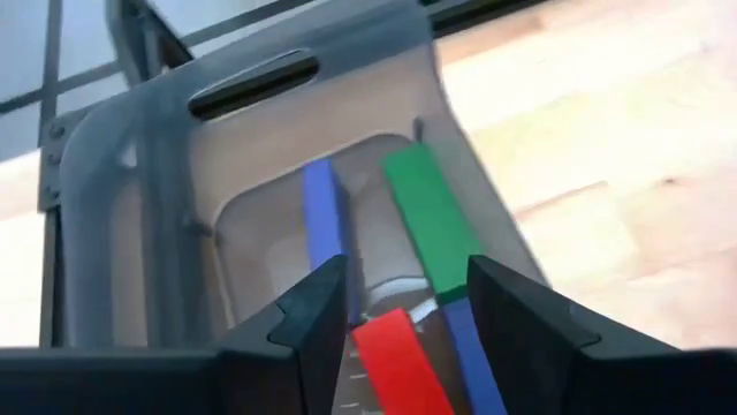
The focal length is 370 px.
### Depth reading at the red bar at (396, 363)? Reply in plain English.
Maybe 14.9 cm.

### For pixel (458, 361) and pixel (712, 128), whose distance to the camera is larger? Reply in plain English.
That's pixel (712, 128).

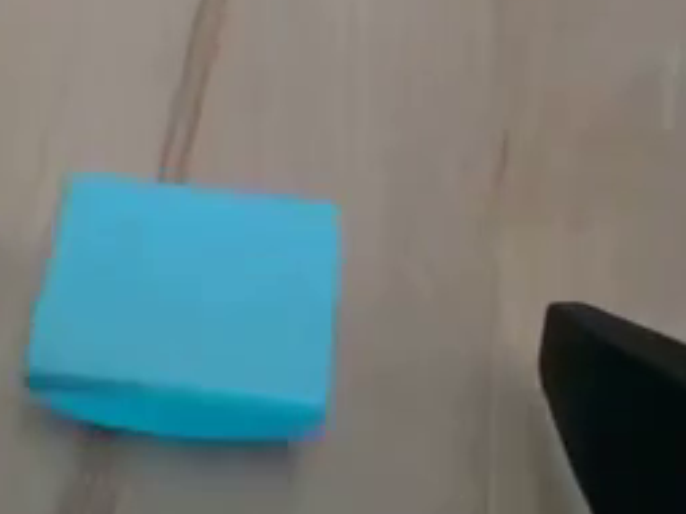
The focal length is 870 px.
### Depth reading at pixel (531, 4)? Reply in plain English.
Maybe 15.8 cm.

